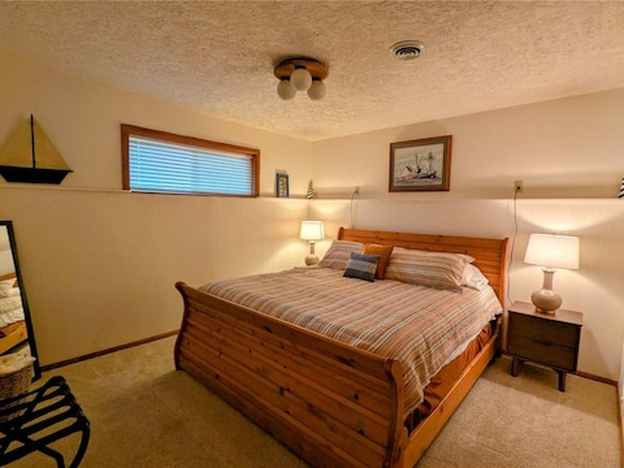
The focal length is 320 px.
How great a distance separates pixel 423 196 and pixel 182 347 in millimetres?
2865

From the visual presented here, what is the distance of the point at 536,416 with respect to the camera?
2.13m

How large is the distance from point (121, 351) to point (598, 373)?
415 cm

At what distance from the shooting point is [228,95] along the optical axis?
9.67 ft

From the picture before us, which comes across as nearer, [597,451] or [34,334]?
[597,451]

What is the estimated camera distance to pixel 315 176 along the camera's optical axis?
4.74 metres

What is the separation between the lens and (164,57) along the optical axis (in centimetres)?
225

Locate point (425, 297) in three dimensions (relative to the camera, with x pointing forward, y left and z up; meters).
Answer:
(2.53, -0.90, -0.50)

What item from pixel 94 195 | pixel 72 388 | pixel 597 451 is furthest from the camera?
pixel 94 195

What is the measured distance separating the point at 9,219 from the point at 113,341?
1.32 meters

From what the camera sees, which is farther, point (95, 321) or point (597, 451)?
point (95, 321)

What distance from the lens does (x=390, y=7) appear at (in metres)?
1.61

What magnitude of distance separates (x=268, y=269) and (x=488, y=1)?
11.6ft

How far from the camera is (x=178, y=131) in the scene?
132 inches

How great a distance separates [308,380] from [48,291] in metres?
2.32

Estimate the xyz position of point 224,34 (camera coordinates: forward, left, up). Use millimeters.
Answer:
(1918, 514, 1177)

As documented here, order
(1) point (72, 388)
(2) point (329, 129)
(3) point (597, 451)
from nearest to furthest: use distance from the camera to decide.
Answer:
(3) point (597, 451), (1) point (72, 388), (2) point (329, 129)

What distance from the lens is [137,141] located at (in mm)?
3160

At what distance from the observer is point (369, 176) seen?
4.13 m

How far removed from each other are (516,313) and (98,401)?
3208 millimetres

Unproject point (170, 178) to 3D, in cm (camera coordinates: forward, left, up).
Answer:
(343, 148, 58)

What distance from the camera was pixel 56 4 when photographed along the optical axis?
170cm

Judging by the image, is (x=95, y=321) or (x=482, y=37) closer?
(x=482, y=37)
